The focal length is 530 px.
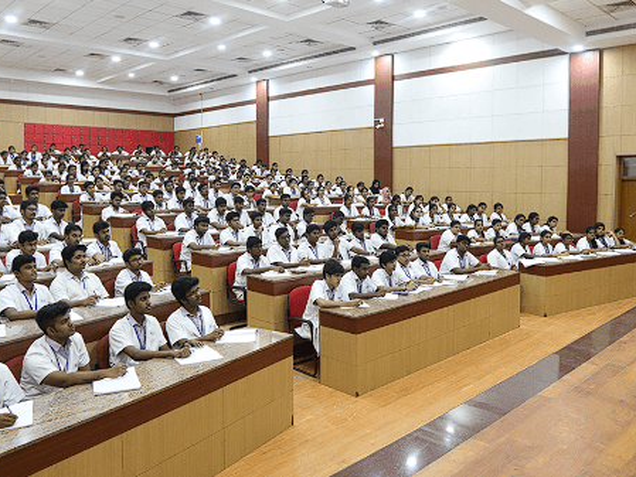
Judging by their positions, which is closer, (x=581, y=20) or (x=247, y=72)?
(x=581, y=20)

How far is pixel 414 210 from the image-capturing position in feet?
38.5

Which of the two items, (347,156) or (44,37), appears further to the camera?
(347,156)

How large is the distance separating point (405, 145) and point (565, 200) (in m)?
4.86

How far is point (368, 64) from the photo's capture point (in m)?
16.5

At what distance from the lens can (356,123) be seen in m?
17.2

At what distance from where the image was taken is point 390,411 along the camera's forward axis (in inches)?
188

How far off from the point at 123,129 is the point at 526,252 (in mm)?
19336

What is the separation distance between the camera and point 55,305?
3.42 m

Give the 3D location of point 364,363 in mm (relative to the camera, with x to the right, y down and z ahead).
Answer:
(450, 1206, 5117)

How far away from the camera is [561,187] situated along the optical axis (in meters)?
13.0

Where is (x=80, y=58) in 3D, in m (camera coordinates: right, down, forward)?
(-7.97, -6.03, 17.42)

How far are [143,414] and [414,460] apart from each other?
6.51ft

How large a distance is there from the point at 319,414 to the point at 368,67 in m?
13.8

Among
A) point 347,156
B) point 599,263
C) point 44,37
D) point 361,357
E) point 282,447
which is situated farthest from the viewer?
point 347,156

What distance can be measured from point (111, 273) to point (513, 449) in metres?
4.67

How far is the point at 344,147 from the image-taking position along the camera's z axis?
692 inches

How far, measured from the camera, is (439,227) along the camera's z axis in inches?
449

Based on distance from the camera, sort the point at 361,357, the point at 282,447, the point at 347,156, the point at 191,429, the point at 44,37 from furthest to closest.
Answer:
1. the point at 347,156
2. the point at 44,37
3. the point at 361,357
4. the point at 282,447
5. the point at 191,429

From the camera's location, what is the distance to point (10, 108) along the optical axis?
2014cm

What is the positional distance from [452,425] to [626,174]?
10.3 m

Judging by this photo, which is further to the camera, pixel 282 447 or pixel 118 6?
pixel 118 6

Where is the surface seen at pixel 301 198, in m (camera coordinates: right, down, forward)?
(-0.44, -1.01, 13.44)
